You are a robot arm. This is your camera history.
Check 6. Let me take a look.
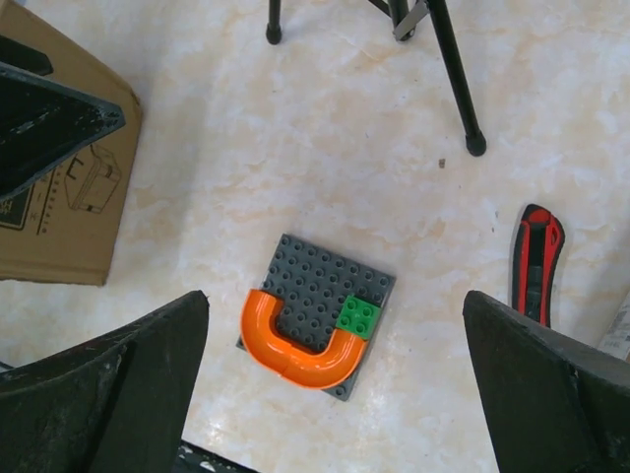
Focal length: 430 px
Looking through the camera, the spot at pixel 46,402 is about 7 cm away.
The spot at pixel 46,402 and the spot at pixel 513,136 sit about 43 cm from each other.
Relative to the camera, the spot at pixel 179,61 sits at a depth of 56 cm.
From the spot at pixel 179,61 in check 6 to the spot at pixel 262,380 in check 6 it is 41 cm.
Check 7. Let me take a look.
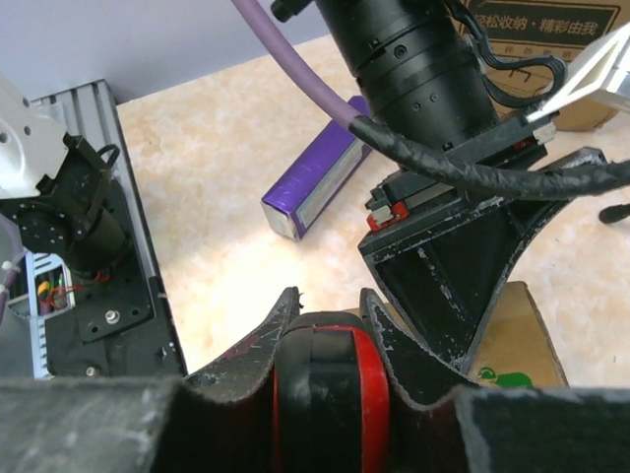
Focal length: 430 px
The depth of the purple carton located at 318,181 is 45 cm.
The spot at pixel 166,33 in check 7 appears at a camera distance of 64 cm.
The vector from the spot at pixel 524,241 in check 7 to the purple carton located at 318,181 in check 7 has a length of 30 cm.
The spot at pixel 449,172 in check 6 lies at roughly 42 cm from the camera.
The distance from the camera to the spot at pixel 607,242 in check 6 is 36 cm.
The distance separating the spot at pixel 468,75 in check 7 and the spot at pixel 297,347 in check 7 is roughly 16 cm.
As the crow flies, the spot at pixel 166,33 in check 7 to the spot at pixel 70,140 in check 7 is 34 cm.
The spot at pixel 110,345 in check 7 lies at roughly 43 cm from the camera.
